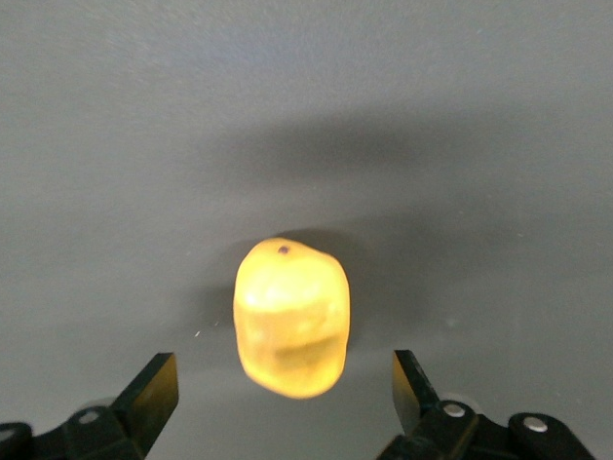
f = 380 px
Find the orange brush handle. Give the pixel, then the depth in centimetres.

no orange brush handle visible

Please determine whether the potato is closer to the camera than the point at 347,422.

yes

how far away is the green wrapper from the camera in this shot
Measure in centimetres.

not in view

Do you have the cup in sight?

no

